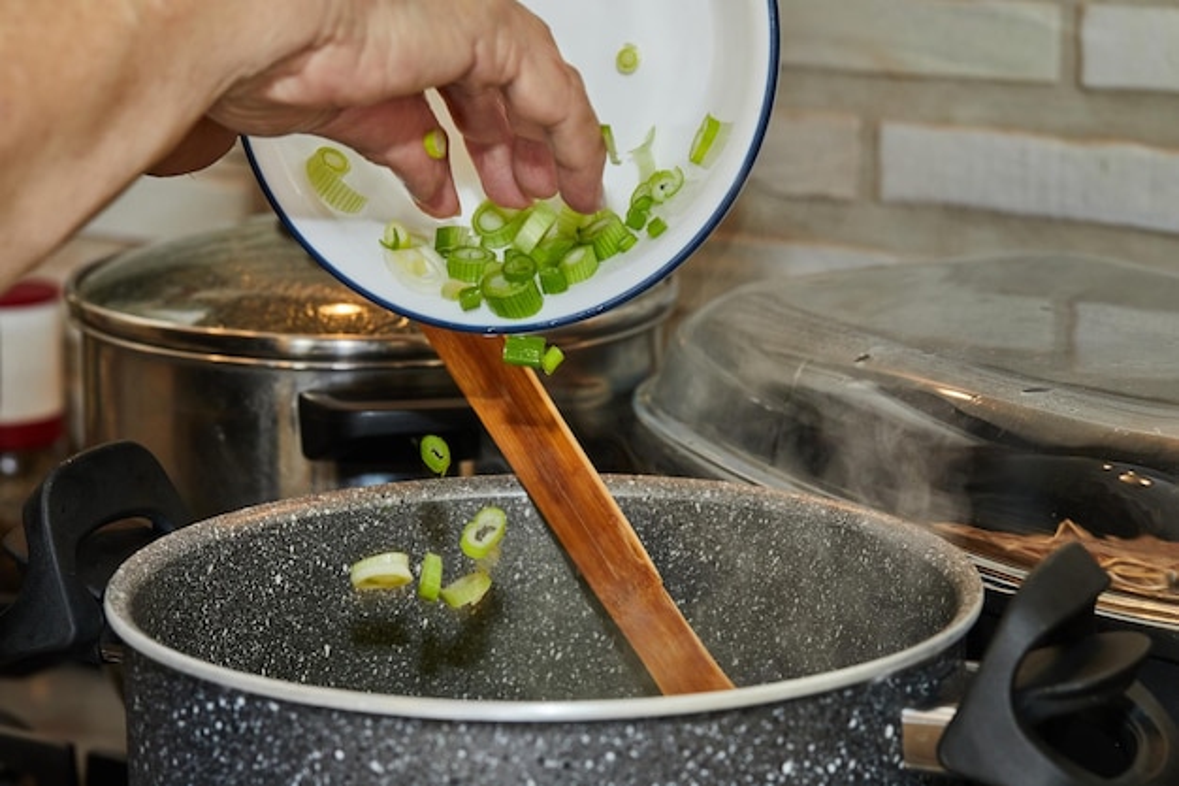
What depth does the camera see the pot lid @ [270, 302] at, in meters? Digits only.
1.086
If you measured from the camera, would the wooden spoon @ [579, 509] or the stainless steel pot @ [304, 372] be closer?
wooden spoon
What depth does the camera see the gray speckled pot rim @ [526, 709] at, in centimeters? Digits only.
70.7
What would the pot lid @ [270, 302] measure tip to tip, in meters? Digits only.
0.240
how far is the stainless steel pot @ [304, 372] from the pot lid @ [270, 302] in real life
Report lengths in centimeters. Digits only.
4.8
